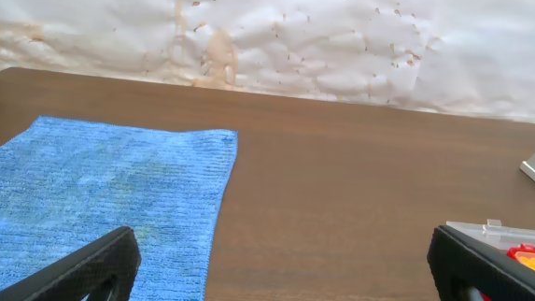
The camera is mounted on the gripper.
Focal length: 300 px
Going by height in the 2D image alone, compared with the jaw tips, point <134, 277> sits lower.
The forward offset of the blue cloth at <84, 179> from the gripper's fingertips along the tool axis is 7.9in.
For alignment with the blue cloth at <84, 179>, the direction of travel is left.
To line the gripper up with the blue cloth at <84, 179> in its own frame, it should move 9.2in left and 5.0in down.
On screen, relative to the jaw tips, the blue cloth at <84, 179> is higher.
